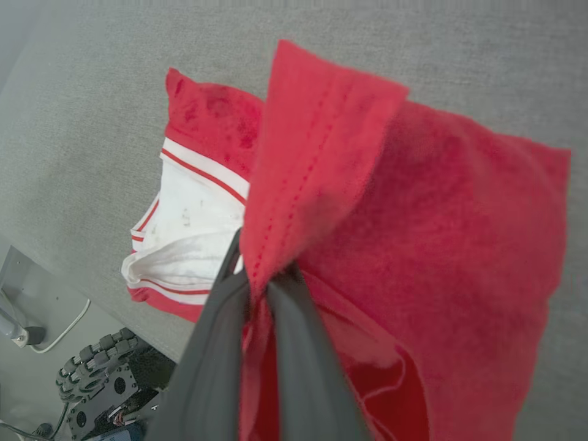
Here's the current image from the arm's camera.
[INFO] the white sleeve at [186, 215] distance from lens: 22 centimetres
[INFO] lens-to-garment at [435, 215] distance: 16 centimetres
[INFO] point [36, 119] z-depth: 34 centimetres
[INFO] which farther point [10, 200] vs point [439, 368]: Point [10, 200]
[INFO] distance from camera to point [483, 309]: 16 centimetres
